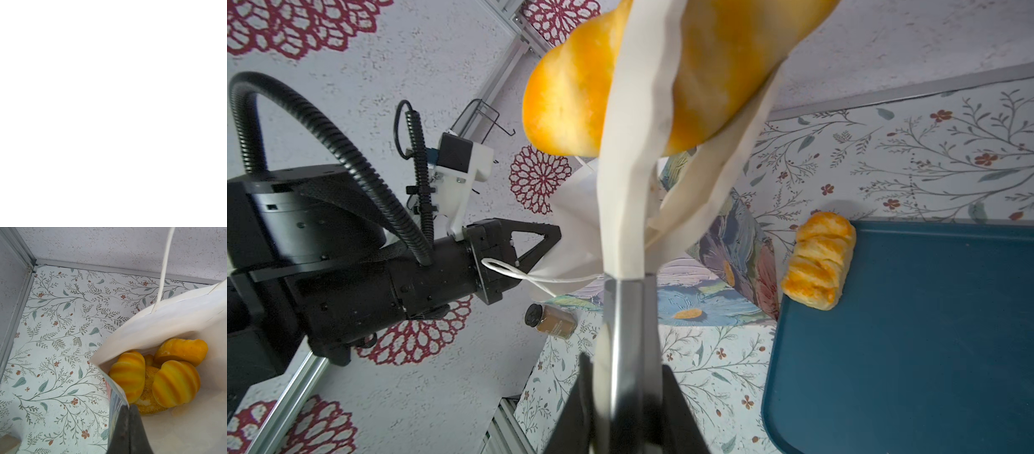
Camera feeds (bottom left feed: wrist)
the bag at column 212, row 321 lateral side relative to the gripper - Right
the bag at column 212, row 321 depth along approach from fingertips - 0.121 metres
